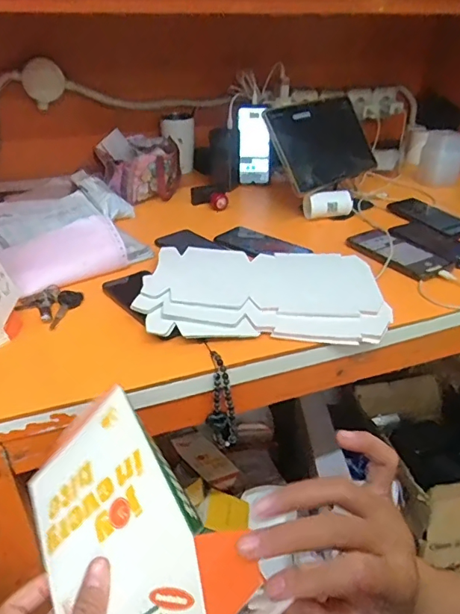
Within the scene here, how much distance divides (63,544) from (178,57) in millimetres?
1100

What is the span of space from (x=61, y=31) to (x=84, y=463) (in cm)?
102.3

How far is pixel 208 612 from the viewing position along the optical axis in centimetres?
23.1

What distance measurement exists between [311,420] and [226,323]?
0.637 m

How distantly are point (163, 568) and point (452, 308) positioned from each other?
543 mm

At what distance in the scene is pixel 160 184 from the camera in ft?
3.276

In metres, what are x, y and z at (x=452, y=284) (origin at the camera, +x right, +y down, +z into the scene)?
(0.329, -0.033, 0.706)

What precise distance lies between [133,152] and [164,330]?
0.567 metres

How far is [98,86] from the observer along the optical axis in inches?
44.55

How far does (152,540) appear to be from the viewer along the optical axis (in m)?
0.266

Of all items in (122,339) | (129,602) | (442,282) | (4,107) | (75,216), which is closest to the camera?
(129,602)

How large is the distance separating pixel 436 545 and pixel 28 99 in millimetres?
1229

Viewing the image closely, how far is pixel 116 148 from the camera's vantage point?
1029mm

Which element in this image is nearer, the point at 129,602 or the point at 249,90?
the point at 129,602

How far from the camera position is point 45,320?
0.617m

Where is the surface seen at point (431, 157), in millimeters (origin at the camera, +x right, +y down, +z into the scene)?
(473, -350, 1122)

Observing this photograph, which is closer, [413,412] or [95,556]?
[95,556]

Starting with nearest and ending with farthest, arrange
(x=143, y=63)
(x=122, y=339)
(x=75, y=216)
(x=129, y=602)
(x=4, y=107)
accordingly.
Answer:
(x=129, y=602) < (x=122, y=339) < (x=75, y=216) < (x=4, y=107) < (x=143, y=63)

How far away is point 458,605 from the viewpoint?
29.3 centimetres

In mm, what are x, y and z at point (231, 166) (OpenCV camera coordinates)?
(4, -327, 1111)

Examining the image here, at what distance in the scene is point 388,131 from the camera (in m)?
1.292

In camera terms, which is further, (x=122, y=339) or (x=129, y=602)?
(x=122, y=339)

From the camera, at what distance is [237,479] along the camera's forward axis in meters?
1.140
